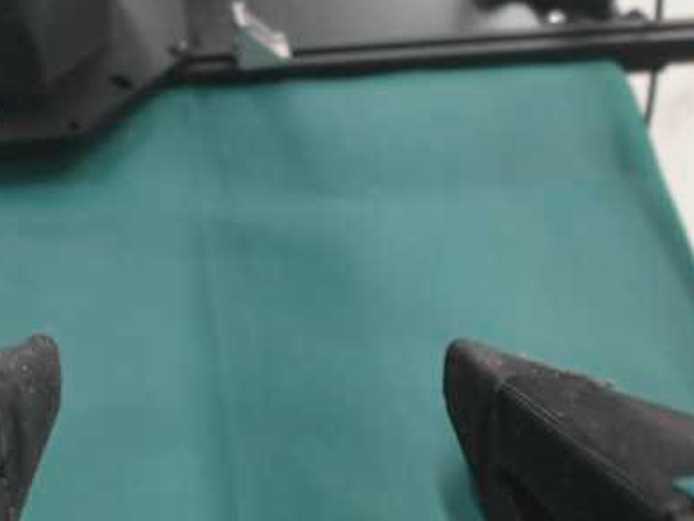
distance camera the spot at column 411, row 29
26.7 inches
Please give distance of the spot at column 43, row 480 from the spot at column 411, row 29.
14.3 inches
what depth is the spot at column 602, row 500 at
4.4 inches
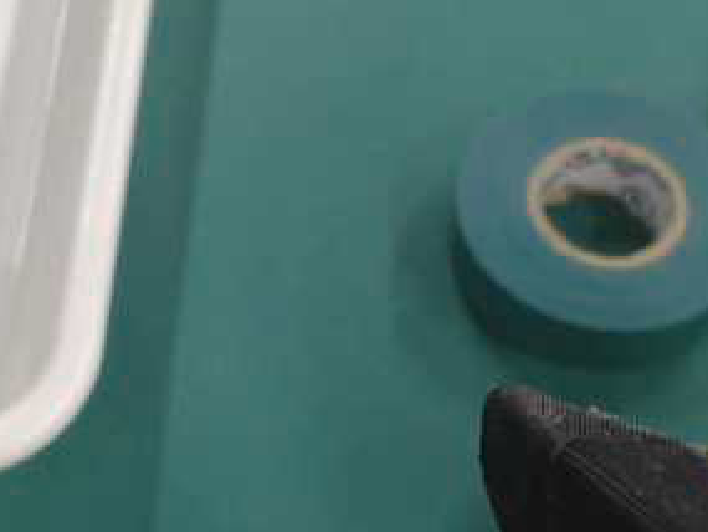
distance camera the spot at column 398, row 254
15.4 inches
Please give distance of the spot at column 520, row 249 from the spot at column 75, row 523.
4.7 inches
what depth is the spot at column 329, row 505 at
13.8 inches
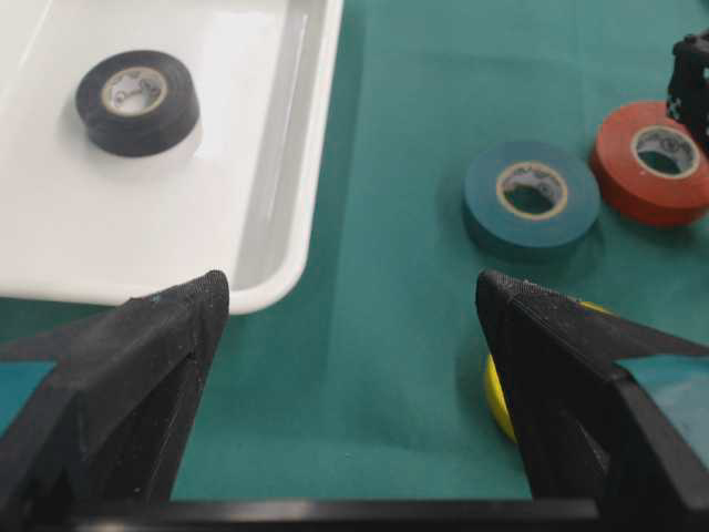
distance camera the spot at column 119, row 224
15.1 inches
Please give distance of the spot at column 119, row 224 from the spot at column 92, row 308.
2.0 inches
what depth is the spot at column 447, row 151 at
16.1 inches
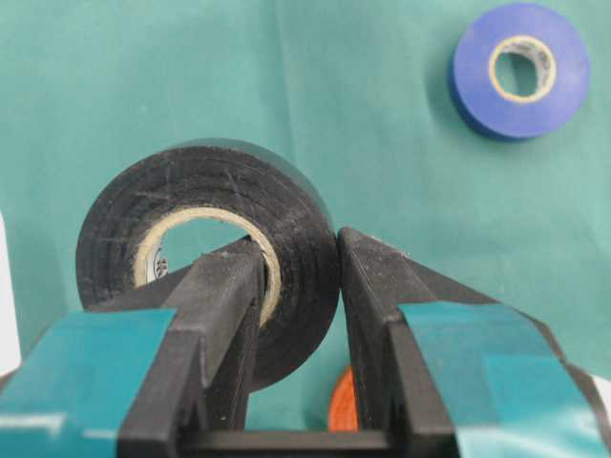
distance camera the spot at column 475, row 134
14.1 inches
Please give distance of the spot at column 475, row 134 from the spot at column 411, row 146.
1.5 inches
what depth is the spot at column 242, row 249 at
5.6 inches
